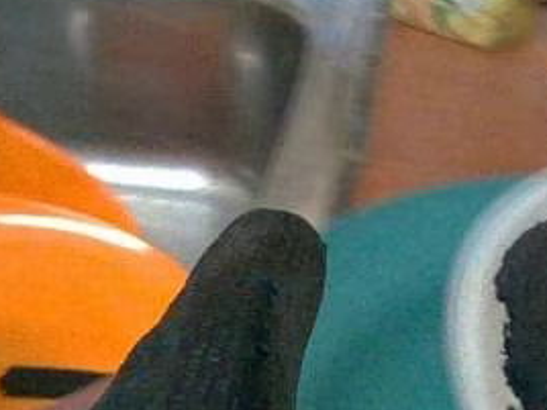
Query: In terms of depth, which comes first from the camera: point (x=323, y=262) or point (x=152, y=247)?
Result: point (x=323, y=262)
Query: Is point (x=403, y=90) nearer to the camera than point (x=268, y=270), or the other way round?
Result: point (x=268, y=270)
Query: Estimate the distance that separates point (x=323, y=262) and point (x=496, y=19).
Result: around 37.2 cm
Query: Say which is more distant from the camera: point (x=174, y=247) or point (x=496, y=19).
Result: point (x=174, y=247)
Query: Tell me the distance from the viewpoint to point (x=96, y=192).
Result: around 49.0 cm
